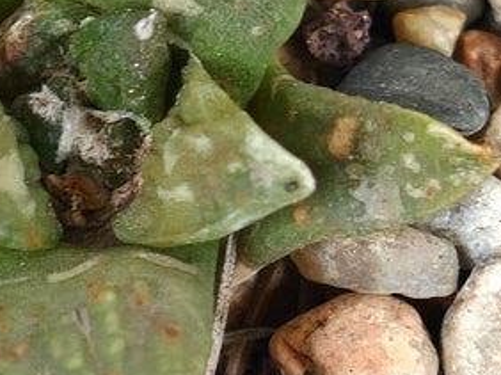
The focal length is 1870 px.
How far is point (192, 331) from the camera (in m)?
0.114
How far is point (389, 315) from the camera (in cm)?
13.5
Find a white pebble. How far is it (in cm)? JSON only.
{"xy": [487, 223], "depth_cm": 13.9}
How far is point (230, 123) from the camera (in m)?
0.115
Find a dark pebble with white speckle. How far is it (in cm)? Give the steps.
Pixel: (421, 84)
Edges: (356, 64), (489, 107)
Apparent span = √((489 - 356)² + (107 - 64)²) = 140 px
Physical span ≈ 1.0 cm
Distance = focal length × physical span / apparent span = 1870 × 1.0 / 140 = 13.4 cm
